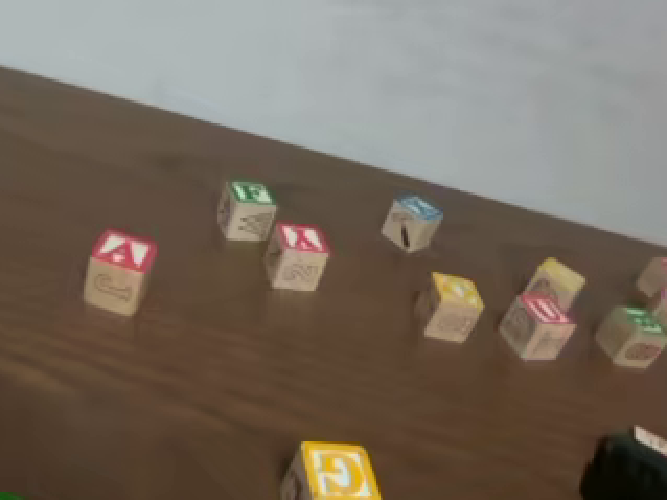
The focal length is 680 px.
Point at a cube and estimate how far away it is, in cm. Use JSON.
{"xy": [331, 492], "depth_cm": 27.2}
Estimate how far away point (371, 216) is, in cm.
55.8
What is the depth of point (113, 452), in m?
0.295
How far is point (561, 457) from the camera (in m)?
0.375
